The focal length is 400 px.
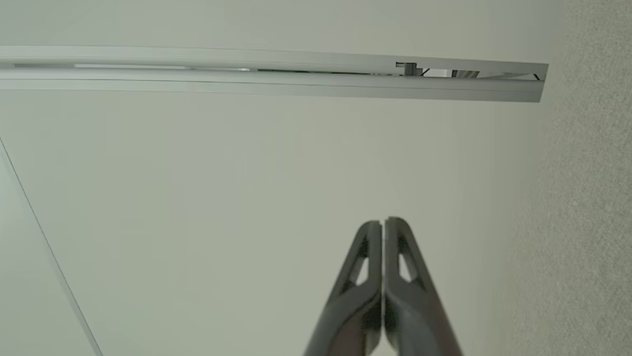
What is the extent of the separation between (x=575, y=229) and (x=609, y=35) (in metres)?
0.132

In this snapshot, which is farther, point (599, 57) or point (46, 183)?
point (46, 183)

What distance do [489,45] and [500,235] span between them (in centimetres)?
35.3

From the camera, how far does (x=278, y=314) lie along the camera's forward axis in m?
0.892

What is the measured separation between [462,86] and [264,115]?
0.340 meters

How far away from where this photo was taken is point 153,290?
90.5 centimetres

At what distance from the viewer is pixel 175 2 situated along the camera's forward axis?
0.673 metres

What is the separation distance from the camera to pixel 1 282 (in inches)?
37.35

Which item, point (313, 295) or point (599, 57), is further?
point (313, 295)

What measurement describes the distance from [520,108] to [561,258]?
44.0cm

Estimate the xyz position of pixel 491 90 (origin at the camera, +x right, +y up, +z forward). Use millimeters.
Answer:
(289, 148, 640)

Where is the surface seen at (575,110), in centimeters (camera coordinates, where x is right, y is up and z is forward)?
(19.5, 5.2, 28.0)

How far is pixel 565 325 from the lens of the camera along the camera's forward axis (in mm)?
259

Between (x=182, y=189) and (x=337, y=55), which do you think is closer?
(x=337, y=55)

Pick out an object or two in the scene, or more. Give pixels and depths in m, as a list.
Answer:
- pale wall [380,163]: 0.726 m

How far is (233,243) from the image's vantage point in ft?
2.736

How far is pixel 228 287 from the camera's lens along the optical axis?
88.1 centimetres

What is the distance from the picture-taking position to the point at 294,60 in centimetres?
67.6
